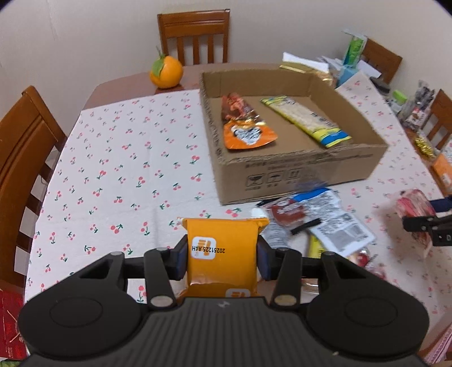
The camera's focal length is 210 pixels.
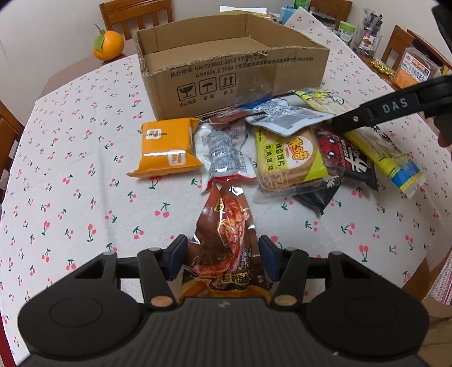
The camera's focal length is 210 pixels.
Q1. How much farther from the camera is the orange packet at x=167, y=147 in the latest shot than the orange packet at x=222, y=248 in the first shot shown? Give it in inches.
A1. 2.3 inches

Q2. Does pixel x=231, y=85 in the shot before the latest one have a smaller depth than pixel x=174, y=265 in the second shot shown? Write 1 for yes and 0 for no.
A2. 0

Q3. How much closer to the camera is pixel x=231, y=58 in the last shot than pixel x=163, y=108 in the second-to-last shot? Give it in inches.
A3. 7.9 inches

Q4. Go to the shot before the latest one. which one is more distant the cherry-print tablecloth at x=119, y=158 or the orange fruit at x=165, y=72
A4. The orange fruit

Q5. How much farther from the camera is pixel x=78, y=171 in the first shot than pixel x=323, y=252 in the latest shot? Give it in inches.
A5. 5.1 inches

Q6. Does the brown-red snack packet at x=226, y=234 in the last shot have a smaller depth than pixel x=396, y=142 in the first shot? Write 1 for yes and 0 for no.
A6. 1

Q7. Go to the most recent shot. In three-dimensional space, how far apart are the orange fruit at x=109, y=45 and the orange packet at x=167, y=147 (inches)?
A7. 15.5 inches

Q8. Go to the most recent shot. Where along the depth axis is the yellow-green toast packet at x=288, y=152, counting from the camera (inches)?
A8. 6.8 inches

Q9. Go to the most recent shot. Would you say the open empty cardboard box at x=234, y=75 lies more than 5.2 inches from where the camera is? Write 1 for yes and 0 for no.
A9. 1

